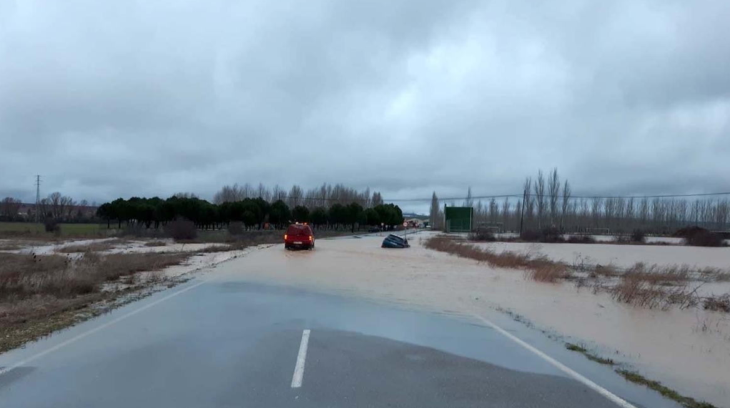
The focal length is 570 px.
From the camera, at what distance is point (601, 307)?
16224 millimetres

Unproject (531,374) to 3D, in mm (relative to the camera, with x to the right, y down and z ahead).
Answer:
(2216, 2274, 7603)

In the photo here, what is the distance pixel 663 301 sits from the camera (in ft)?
58.2

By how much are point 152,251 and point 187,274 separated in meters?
21.3

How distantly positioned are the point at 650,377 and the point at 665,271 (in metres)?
22.3

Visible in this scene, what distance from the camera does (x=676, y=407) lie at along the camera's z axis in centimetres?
640

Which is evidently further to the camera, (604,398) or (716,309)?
(716,309)

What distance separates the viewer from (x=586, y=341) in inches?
425

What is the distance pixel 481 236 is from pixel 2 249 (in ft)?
181

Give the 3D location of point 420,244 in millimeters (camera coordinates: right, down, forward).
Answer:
(5894, 4361, 60508)

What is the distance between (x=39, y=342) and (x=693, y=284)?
27.2 metres

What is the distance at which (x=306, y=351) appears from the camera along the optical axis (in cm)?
867

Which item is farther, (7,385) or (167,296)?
(167,296)

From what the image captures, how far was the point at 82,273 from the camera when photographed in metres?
19.5

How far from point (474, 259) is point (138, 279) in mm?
23104

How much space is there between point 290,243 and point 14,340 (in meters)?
35.5

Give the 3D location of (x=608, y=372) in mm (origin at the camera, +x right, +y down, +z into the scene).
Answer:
(3419, 2366, 8045)

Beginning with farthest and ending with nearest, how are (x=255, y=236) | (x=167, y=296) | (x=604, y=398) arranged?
(x=255, y=236) > (x=167, y=296) > (x=604, y=398)

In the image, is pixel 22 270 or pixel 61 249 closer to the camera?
pixel 22 270

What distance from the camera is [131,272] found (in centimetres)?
2312

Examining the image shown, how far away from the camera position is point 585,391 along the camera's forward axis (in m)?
6.81

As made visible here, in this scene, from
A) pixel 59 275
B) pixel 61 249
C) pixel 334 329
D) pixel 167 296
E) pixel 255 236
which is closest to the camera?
pixel 334 329

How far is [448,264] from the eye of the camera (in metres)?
32.8
